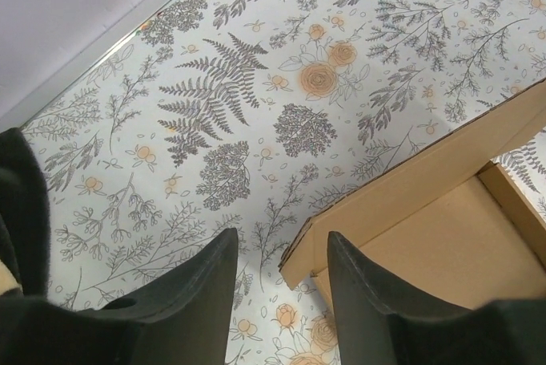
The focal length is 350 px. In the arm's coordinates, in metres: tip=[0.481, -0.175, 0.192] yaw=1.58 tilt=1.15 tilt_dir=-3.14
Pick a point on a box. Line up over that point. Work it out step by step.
Box: pixel (441, 221)
Going straight down, the gripper lands at: (283, 265)
Error right in the image: about 0.153 m
Error up in the image: about 0.044 m
Image right, in the arm's axes = (cos(yaw), sin(yaw)) = (cos(1.58), sin(1.58)) = (-0.009, 1.000)
Image up, in the arm's axes = (-sin(yaw), cos(yaw)) = (-1.000, -0.009)
Move = error right * image right + error up * image up = 0.153 * (-0.009, 1.000) + 0.044 * (-1.000, -0.009) = (-0.045, 0.153) m
Target = tip + move = (0.481, -0.175) + (-0.045, 0.153) = (0.436, -0.022) m
Length of the move = sqrt((-0.045)^2 + 0.153^2) = 0.159 m
Already lined up (within 0.02 m)? 0.159 >= 0.02, so no
